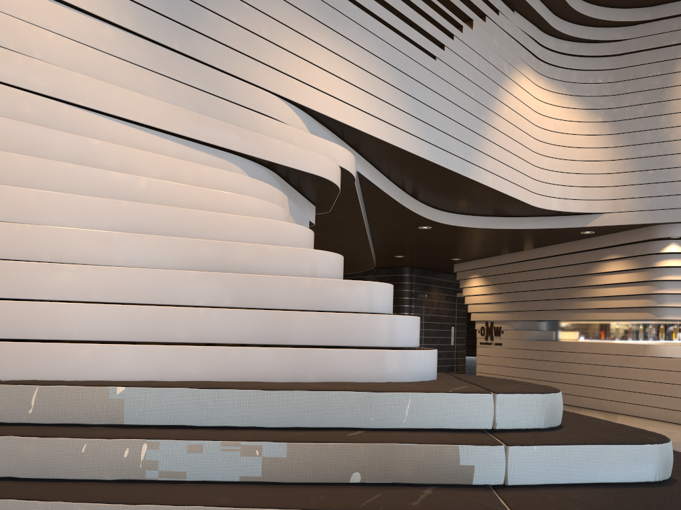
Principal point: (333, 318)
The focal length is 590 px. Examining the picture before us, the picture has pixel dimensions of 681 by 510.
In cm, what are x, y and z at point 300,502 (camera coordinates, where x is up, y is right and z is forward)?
(-65, -12, 208)

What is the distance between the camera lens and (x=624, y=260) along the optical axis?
28.2 feet

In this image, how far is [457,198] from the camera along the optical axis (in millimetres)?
7482

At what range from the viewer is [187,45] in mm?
3713

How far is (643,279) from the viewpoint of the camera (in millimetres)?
8344

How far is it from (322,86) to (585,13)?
5.04 meters

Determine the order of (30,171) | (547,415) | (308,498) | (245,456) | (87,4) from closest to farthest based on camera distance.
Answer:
(308,498), (245,456), (547,415), (30,171), (87,4)

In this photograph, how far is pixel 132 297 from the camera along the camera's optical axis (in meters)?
2.78

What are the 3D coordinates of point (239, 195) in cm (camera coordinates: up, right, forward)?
(75, -57, 356)

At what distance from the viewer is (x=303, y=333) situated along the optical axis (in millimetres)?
2946

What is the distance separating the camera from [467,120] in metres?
6.40

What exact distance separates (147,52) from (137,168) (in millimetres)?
781

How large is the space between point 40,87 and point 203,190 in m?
0.96

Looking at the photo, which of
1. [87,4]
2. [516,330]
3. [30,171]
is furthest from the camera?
[516,330]

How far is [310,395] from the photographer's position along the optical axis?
8.20ft

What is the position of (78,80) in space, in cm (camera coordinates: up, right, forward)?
(129, -138, 317)

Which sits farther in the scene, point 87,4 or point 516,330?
point 516,330

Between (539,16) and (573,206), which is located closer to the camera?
(539,16)

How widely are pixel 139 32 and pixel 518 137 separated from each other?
5.27 meters

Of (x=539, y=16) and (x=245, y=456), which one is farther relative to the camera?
(x=539, y=16)

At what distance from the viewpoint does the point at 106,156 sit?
319 centimetres

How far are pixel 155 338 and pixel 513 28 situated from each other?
6585 mm

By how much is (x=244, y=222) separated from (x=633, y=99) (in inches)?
272
